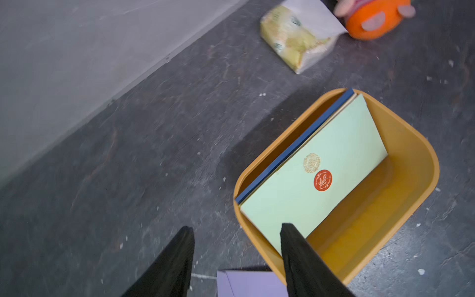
The red seal is positioned to the gripper's right.
The pale green envelope at column 347, row 144 is positioned to the gripper's right.
The storage box at column 357, row 229 is positioned to the gripper's right.
Along the tool axis, the lilac paper envelope at column 238, row 284 sits beyond the tool tip by 7.3 cm.
